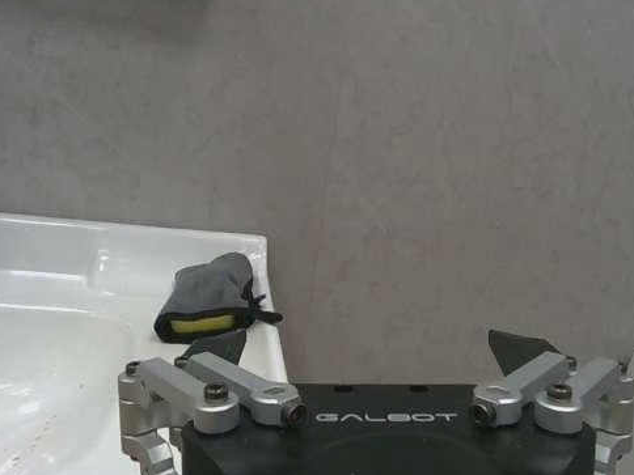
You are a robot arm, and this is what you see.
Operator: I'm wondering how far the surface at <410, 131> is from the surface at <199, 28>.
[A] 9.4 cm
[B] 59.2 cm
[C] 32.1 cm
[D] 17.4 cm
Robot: [C]
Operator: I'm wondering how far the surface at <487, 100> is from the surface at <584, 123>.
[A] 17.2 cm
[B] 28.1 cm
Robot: [A]
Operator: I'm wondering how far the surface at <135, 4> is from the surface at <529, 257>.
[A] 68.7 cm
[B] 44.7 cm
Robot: [A]
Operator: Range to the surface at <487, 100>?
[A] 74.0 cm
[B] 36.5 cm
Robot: [A]
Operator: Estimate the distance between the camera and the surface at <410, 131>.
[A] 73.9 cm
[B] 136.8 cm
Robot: [A]
